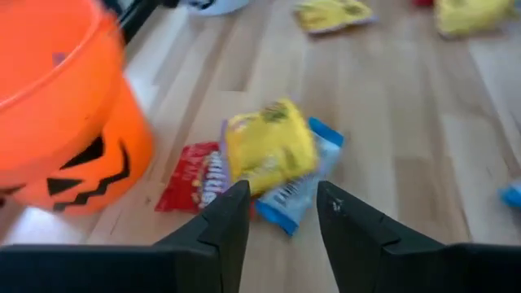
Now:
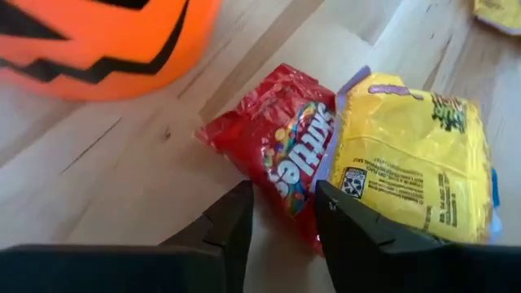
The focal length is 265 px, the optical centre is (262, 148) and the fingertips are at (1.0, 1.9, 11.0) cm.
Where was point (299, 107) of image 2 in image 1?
[201, 162]
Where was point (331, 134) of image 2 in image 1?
[223, 163]
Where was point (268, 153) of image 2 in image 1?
[193, 195]
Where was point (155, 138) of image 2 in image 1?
[143, 205]
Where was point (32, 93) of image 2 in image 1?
[82, 213]
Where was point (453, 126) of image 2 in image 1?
[280, 119]
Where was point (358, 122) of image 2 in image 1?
[232, 146]
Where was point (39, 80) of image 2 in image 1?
[82, 204]
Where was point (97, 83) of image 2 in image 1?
[105, 193]
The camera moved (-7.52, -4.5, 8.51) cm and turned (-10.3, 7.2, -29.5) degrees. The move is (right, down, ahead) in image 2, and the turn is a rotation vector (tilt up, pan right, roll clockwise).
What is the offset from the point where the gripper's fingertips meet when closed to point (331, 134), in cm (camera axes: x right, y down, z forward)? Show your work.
Match in image 1: (223, 163)
Lens distortion: small
With the camera's turn undone = (223, 163) rotated by (10.3, -7.2, 29.5) degrees = (199, 86)
Shift in x = 199 - 331 = -132 px
Pixels from centre = 199 - 262 = -63 px
Depth = (focal length × move right - pixels from centre × move ahead) / shift = (265 × (-7.52) - (-63) × 8.51) / (-132) = (-1992.8 - (-536.13)) / (-132) = -1456.67 / (-132) = 11.0 cm
Right of the camera = (x - centre x) × depth / focal length = (331 - 262) × 11.0 / 265 = 2.9 cm
Down from the camera = (y - centre y) × depth / focal length = (134 - 148) × 11.0 / 265 = -0.6 cm
Offset = (right, down, depth) - fingertips = (2.9, -0.6, 11.0) - (1.0, 1.9, 11.0) = (1.9, -2.5, 0.0) cm
Would the fingertips close on that exact spot? no
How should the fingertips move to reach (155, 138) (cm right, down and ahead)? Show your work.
Match in image 1: (143, 205)
Lens distortion: small
With the camera's turn undone = (143, 205) rotated by (10.3, -7.2, 29.5) degrees = (100, 82)
Shift in y = 82 - 138 = -56 px
Pixels from centre = 82 - 148 = -66 px
Depth = (focal length × move down - pixels from centre × move ahead) / shift = (265 × (-4.5) - (-66) × 8.51) / (-56) = (-1192.5 - (-561.66)) / (-56) = -630.84 / (-56) = 11.3 cm
Right of the camera = (x - centre x) × depth / focal length = (155 - 262) × 11.3 / 265 = -4.6 cm
Down from the camera = (y - centre y) × depth / focal length = (138 - 148) × 11.3 / 265 = -0.4 cm
Offset = (right, down, depth) - fingertips = (-4.6, -0.4, 11.3) - (1.0, 1.9, 11.0) = (-5.6, -2.3, 0.3) cm
Would the fingertips close on that exact spot? no
